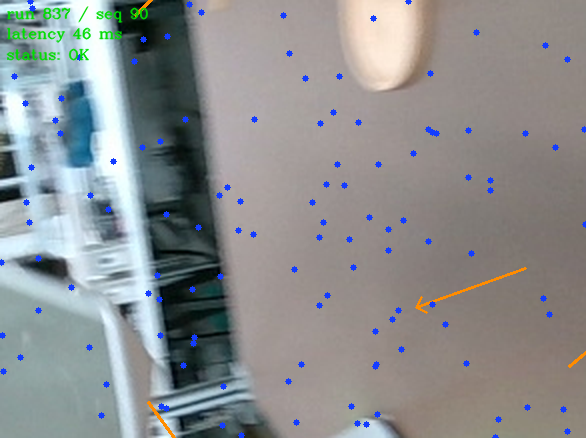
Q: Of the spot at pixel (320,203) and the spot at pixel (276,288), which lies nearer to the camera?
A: the spot at pixel (320,203)
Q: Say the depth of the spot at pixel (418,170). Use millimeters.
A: around 814 mm
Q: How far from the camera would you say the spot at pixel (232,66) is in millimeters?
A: around 1322 mm
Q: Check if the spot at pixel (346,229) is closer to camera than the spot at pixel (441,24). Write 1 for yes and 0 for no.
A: 0
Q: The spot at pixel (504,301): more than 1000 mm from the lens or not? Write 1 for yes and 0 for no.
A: 0
